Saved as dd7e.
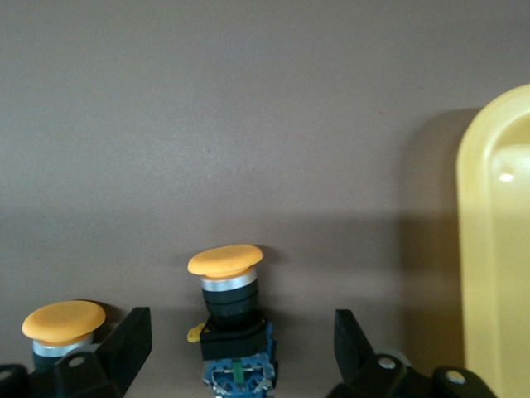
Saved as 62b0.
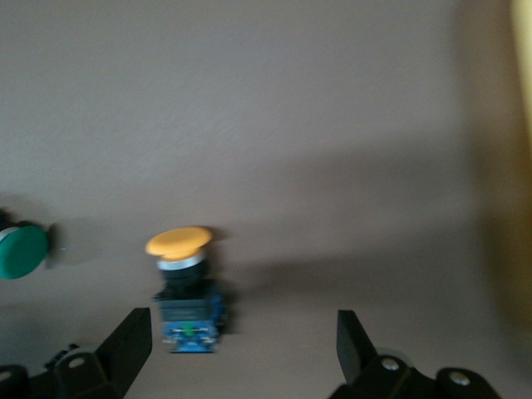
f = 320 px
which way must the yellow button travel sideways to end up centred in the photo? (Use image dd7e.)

right

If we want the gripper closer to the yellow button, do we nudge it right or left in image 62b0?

left

